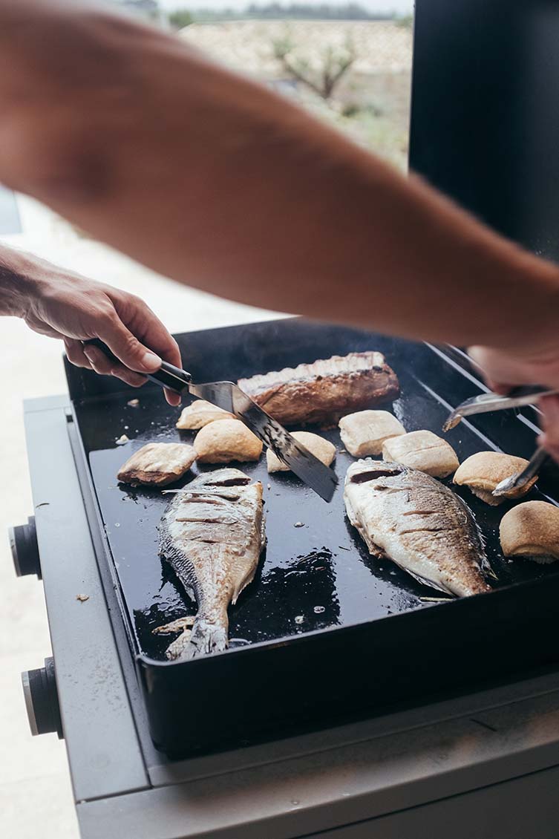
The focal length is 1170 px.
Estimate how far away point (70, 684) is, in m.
0.938
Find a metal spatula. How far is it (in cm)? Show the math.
Position in the image: (250, 419)
Endpoints: (94, 338), (335, 482)
Span in pixels = √((335 - 94)² + (482 - 338)²) = 281 px
Real span ≈ 26.2 cm
Depth = focal length × real span / span in pixels = 1170 × 26.2 / 281 = 109.1 cm
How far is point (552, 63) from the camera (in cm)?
115.8
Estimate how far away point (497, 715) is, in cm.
91.6
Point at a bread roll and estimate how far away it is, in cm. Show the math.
Position in the image: (491, 475)
Endpoints: (456, 474), (537, 476)
Span in pixels = √((537 - 456)² + (476 - 474)²) = 81 px
Real span ≈ 7.9 cm
Depth = focal length × real span / span in pixels = 1170 × 7.9 / 81 = 114.1 cm
